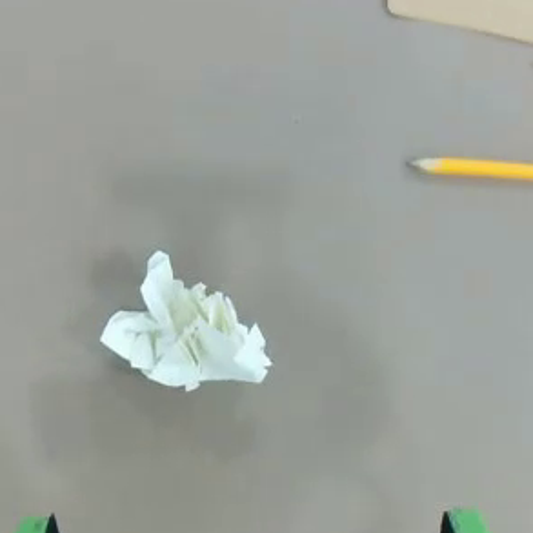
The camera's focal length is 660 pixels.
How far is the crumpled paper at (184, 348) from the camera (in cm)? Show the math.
True span ~ 4.5 cm
Edges: (160, 384), (222, 295)
Span in pixels = sqrt((222 - 160)**2 + (384 - 295)**2) = 108 px
Distance from the camera = focal length * true span / span in pixels = 660 * 4.5 / 108 = 27.5 cm
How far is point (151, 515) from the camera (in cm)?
29.5
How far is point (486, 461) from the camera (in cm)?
31.8
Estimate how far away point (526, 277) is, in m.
0.314
